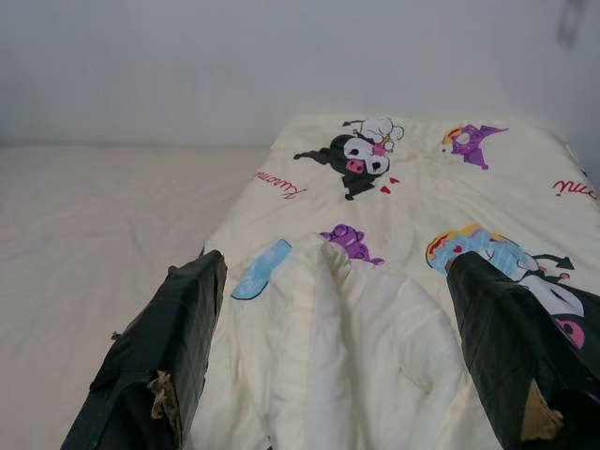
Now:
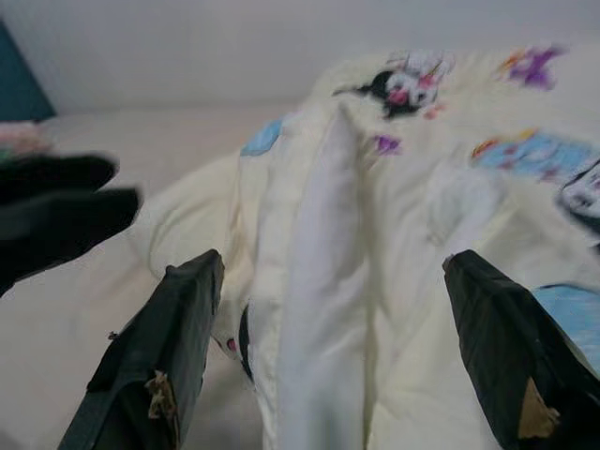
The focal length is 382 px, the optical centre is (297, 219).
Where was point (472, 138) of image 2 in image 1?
[425, 224]
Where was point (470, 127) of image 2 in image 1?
[422, 208]
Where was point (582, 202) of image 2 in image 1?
hidden
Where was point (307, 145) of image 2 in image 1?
[304, 314]
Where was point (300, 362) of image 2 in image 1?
out of view
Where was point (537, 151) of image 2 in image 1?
[480, 248]
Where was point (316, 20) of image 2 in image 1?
[274, 81]
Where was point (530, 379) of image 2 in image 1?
on the gripper
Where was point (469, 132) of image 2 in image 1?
[422, 215]
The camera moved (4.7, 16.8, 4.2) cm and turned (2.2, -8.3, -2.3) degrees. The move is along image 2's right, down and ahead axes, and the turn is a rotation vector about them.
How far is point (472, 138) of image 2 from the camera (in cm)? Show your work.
Match in image 1: (425, 224)
Lens distortion: small
With the camera's turn undone = (425, 224) rotated by (-2.2, 8.3, 2.3) degrees = (490, 246)
Parallax in y = 246 - 138 = 108 px
Pixels from centre = 246 - 219 = 27 px
Depth = (focal length * move down - pixels from centre * move ahead) / parallax = (382 * 16.8 - 27 * 4.2) / 108 = (6417.6 - 113.4) / 108 = 6304.2 / 108 = 58.4 cm
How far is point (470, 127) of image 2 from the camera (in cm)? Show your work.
Match in image 1: (422, 208)
Lens distortion: small
With the camera's turn undone = (422, 208) rotated by (-2.2, 8.3, 2.3) degrees = (487, 229)
Parallax in y = 229 - 127 = 102 px
Pixels from centre = 229 - 219 = 10 px
Depth = (focal length * move down - pixels from centre * move ahead) / parallax = (382 * 16.8 - 10 * 4.2) / 102 = (6417.6 - 42) / 102 = 6375.6 / 102 = 62.5 cm
